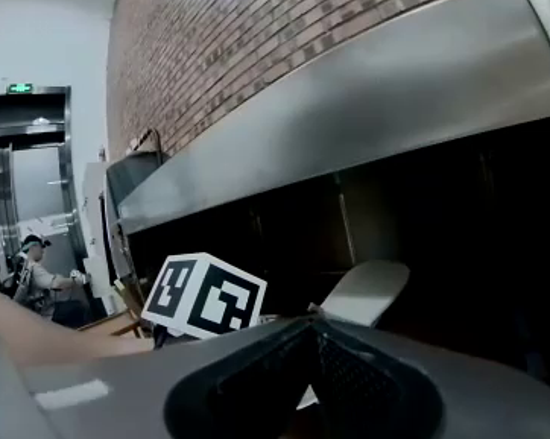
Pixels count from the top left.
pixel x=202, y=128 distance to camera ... 1.15m
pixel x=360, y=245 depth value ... 0.59m
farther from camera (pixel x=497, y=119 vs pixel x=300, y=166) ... pixel x=300, y=166
